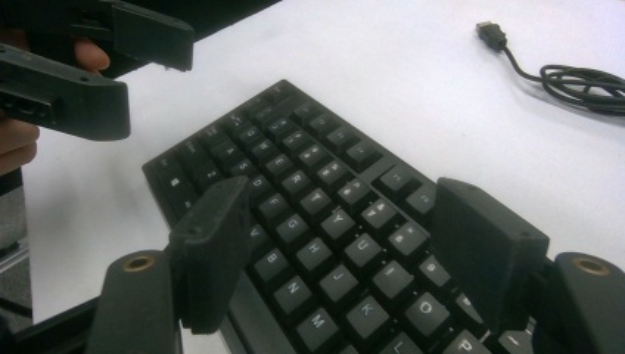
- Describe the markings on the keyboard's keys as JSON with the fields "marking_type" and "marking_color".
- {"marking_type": "printed letters and symbols", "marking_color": "white"}
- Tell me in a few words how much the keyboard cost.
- Can't tell from the photo.
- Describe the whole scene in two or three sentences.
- A dark keyboard lies at an angle on a white tabletop, with black gripper jaws on either side of it in the foreground. A coiled black cable with a plug on its end rests at the upper right. At the left edge, someone's fingers can be seen by another dark gripper-like device.
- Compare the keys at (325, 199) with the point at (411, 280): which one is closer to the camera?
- the point at (411, 280)
